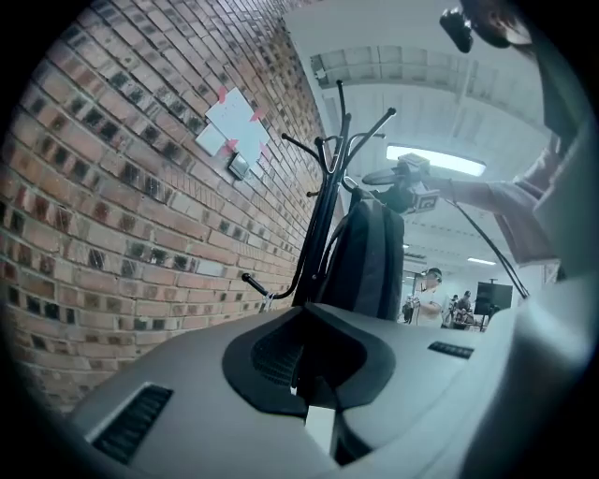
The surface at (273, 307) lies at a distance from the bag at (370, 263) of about 96.8 cm.
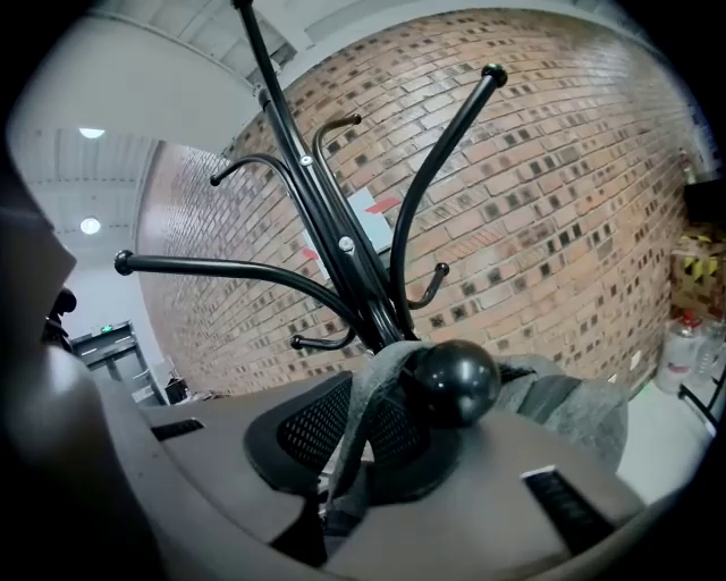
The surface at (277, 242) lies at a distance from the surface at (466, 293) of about 79.5 cm.
